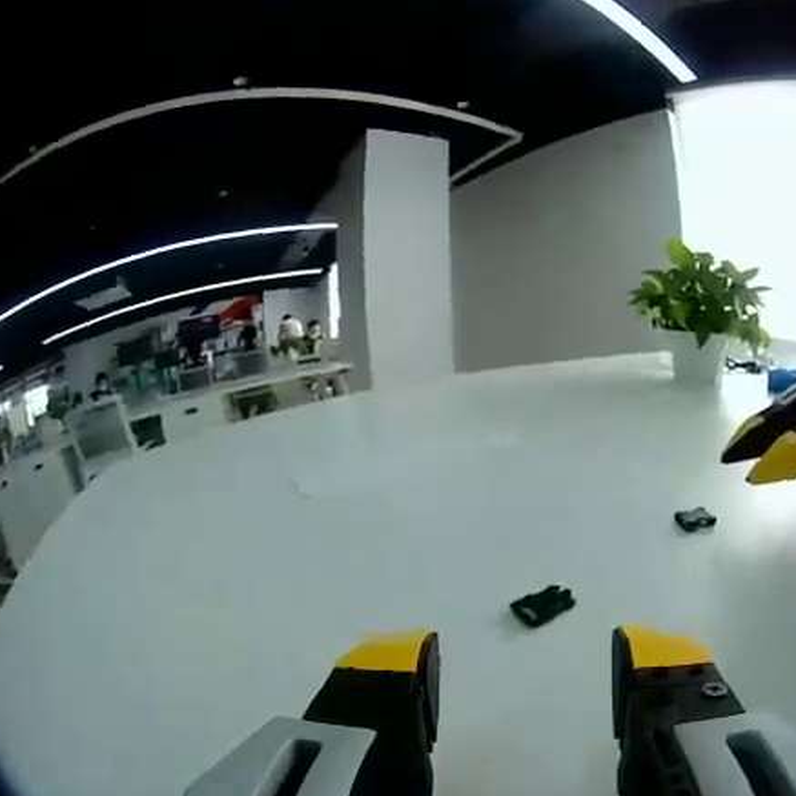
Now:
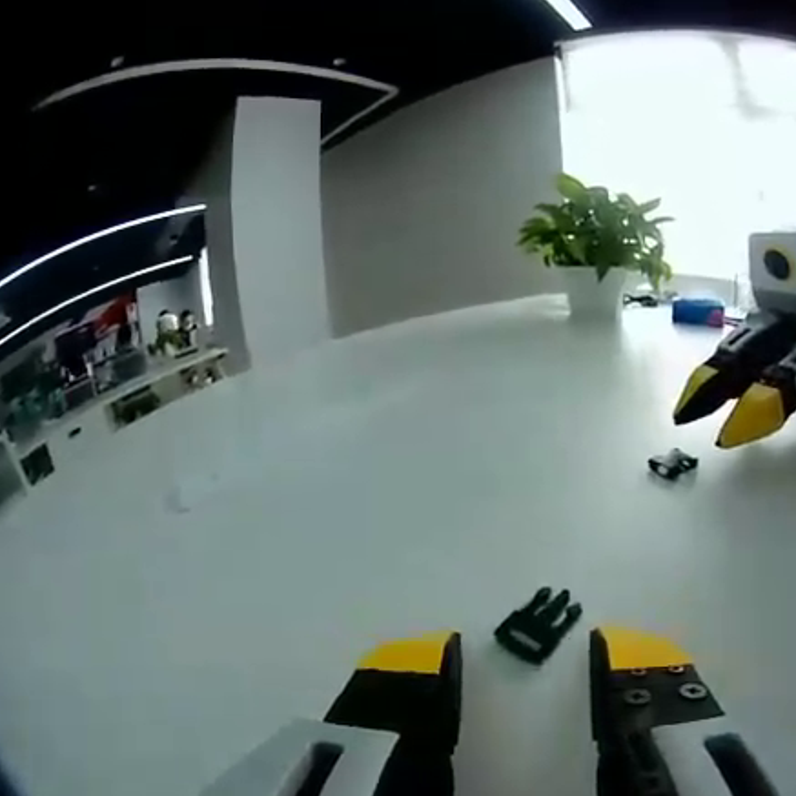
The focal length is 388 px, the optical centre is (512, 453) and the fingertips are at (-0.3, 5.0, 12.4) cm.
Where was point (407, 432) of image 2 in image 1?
[494, 464]
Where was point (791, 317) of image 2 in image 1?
out of view
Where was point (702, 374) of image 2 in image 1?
[752, 422]
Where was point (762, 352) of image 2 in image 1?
out of view
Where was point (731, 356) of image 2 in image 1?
[781, 408]
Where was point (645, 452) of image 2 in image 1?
[683, 505]
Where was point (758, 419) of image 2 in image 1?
[787, 463]
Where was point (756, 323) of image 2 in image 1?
out of view
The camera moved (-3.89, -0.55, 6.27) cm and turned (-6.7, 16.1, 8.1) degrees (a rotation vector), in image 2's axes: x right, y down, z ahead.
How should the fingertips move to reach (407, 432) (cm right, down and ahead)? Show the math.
Match in image 1: (494, 464)
Lens distortion: too large to triangulate
Depth by eye ~ 30.1 cm
Right of the camera ~ -8.4 cm
Down from the camera ~ -1.7 cm
From the fingertips = (right, down, depth) - fingertips = (-8.4, -1.7, 30.1) - (-0.3, 5.0, 12.4) = (-8.1, -6.7, 17.7) cm
Would closing now pinch that exact spot? no
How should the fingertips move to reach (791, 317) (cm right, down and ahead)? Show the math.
Match in image 1: out of view, so can't triangulate
Depth by eye ~ 21.0 cm
Right of the camera ~ 19.8 cm
Down from the camera ~ -9.7 cm
From the fingertips = (right, down, depth) - fingertips = (19.8, -9.7, 21.0) - (-0.3, 5.0, 12.4) = (20.1, -14.7, 8.6) cm
Would closing now pinch that exact spot? no
